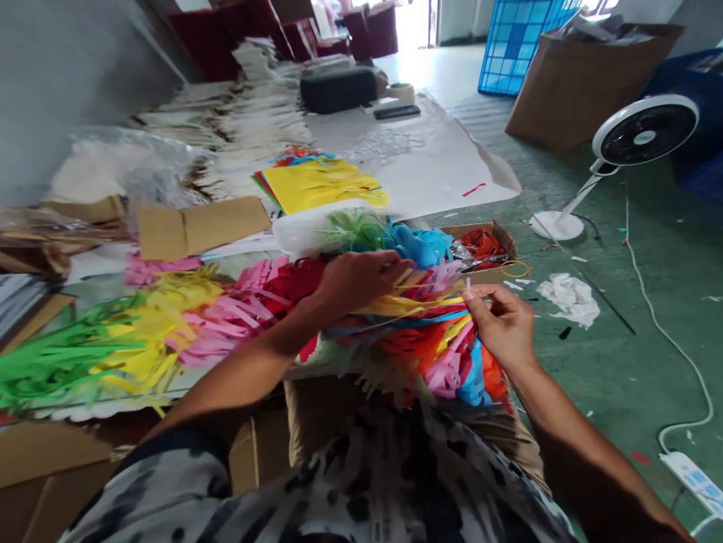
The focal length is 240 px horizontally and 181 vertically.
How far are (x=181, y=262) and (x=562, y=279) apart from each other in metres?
0.725

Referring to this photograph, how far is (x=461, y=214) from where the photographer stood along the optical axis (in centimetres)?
156.4

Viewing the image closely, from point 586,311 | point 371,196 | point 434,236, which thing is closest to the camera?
point 586,311

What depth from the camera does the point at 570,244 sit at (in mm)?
1273

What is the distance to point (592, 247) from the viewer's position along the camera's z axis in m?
1.244

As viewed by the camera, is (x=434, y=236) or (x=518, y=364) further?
(x=434, y=236)

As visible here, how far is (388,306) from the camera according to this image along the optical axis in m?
0.319

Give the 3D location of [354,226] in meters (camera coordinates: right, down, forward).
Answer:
(-0.010, -0.103, 0.419)

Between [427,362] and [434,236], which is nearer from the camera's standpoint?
[427,362]

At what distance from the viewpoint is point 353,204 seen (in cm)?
49.1

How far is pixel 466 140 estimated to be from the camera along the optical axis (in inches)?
25.88

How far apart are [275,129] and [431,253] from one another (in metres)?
0.650

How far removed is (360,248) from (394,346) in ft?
0.692

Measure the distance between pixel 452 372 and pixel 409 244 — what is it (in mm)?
264

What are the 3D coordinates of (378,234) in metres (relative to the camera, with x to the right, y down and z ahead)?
(0.032, -0.088, 0.423)

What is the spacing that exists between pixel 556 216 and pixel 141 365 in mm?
2023

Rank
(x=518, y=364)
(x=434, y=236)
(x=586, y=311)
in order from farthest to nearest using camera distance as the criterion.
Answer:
(x=434, y=236), (x=586, y=311), (x=518, y=364)

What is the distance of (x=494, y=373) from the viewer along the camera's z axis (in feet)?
0.967

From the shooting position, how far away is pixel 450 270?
1.274 feet

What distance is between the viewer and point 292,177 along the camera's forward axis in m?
0.505

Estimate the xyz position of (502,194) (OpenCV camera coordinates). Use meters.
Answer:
(0.318, -0.229, 0.498)

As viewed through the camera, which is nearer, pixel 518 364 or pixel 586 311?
pixel 518 364

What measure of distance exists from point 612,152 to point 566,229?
716mm
